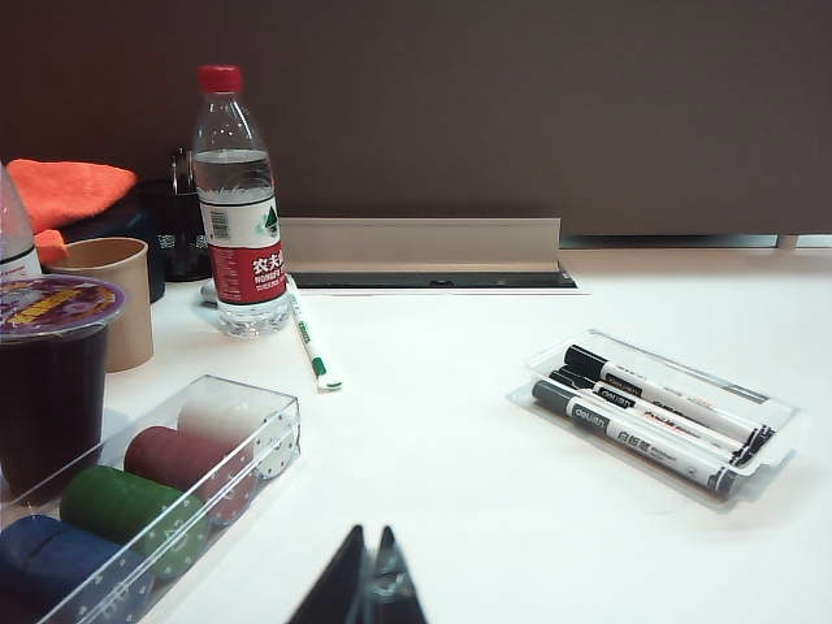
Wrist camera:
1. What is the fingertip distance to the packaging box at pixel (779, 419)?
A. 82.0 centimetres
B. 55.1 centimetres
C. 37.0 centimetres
C
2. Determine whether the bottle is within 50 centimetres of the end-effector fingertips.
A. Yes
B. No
A
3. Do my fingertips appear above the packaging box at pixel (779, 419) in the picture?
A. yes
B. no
B
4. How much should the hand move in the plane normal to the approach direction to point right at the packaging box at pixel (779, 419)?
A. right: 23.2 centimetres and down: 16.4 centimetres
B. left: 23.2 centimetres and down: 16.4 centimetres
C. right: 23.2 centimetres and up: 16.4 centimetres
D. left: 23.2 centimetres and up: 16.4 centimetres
A
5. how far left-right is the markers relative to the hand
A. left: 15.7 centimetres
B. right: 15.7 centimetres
B
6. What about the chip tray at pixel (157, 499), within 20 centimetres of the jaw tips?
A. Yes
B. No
B
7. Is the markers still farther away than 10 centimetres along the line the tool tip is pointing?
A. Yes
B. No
A
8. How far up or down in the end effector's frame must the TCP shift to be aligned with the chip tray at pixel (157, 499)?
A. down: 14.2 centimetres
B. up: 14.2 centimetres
A
